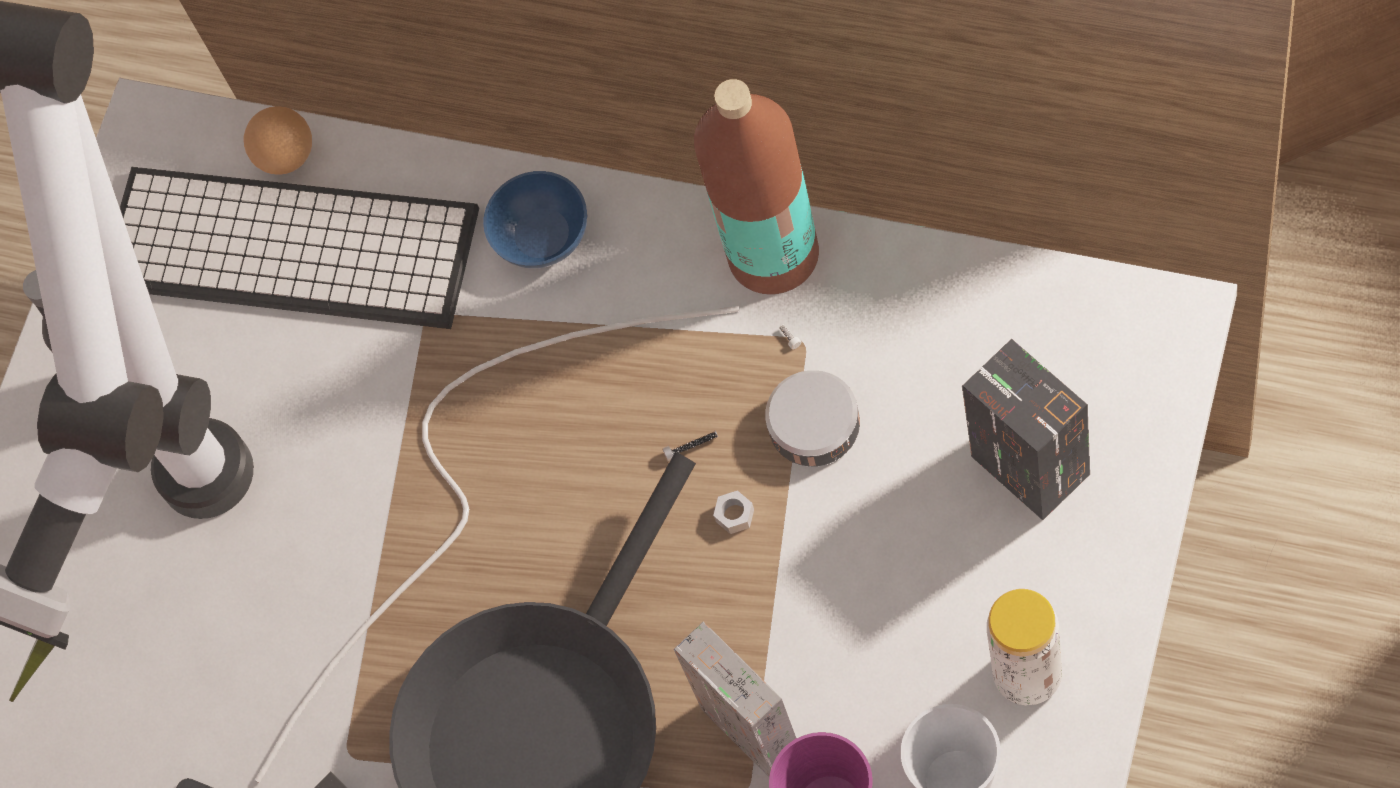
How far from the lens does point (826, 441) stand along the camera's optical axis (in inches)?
104.45

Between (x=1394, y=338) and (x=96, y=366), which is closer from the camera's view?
(x=96, y=366)

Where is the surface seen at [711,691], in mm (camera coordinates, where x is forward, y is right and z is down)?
(2450, 10, 250)

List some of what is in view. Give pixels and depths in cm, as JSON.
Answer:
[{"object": "nut", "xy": [729, 502], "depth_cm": 267.0}]

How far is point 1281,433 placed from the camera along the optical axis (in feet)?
11.33

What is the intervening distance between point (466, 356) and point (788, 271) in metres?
0.32

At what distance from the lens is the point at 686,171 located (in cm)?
313.3

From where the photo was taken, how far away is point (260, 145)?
2.83m

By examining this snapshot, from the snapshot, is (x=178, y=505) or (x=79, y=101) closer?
(x=79, y=101)

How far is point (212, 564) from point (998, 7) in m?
0.89

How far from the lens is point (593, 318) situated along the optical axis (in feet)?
9.10

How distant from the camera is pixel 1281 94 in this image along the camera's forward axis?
2.64m

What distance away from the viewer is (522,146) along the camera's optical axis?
3.19 meters

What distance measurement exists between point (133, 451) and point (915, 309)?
78.8 centimetres

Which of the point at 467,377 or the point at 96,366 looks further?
the point at 467,377

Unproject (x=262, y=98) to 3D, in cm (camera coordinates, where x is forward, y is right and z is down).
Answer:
(325.7, -48.9, -33.0)

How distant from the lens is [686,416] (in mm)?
2720

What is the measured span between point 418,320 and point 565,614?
0.35m
